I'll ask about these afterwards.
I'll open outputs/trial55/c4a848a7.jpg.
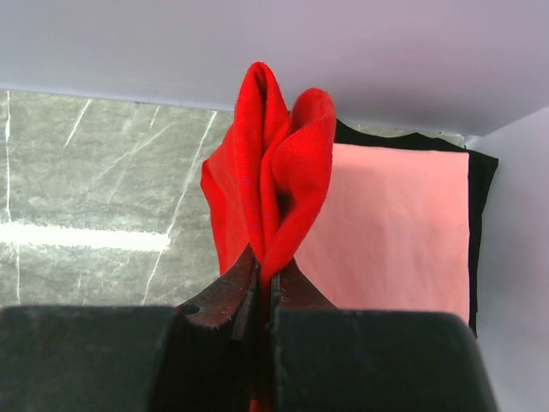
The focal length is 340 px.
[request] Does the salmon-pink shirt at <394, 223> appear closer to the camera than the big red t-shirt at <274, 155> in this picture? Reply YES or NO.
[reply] NO.
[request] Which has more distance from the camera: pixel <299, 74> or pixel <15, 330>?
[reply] That would be pixel <299, 74>.
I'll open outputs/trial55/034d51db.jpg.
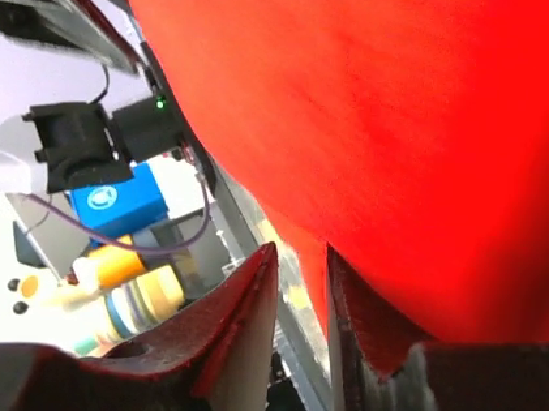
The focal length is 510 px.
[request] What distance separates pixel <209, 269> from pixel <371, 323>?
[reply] My estimate is 2918 mm.
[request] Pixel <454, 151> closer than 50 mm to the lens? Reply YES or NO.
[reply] NO.
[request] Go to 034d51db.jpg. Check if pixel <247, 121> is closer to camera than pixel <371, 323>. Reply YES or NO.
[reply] NO.
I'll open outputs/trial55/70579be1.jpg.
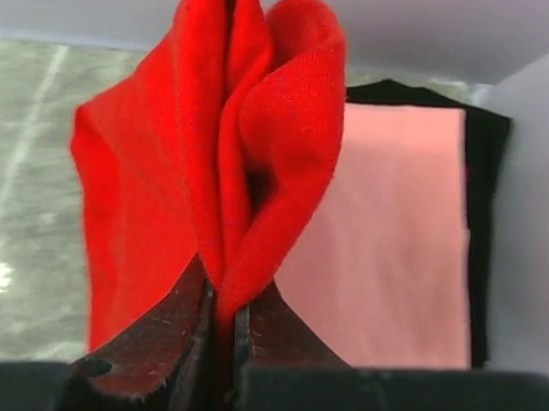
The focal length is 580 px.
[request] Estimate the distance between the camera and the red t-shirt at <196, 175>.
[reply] 111 mm from the camera.
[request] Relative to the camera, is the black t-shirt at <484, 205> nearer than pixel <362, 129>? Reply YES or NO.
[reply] NO.
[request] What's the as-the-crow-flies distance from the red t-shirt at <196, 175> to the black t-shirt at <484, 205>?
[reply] That's roughly 401 mm.
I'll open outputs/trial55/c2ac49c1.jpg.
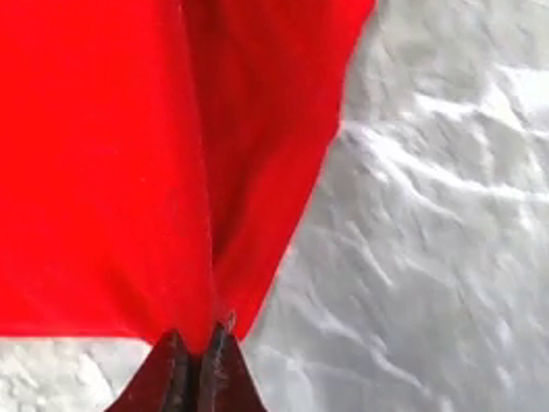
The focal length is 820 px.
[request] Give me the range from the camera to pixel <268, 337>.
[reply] It's roughly 200 mm from the lens.
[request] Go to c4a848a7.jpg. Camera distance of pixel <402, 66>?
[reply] Around 306 mm.
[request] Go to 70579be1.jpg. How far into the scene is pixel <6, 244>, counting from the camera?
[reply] It's about 406 mm away.
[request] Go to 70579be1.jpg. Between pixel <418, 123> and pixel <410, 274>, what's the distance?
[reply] Roughly 105 mm.
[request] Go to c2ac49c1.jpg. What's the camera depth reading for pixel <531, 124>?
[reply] It's about 177 mm away.
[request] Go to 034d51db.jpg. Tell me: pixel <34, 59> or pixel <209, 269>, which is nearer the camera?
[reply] Pixel <34, 59> is closest.
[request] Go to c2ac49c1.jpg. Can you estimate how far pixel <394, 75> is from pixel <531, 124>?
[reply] Looks like 31 mm.
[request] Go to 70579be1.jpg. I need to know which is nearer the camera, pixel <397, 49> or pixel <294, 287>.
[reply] That's pixel <294, 287>.
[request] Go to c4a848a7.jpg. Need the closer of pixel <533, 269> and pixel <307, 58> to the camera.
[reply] Going with pixel <307, 58>.
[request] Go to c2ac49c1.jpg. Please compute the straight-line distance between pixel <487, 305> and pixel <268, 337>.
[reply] Around 52 mm, point to point.
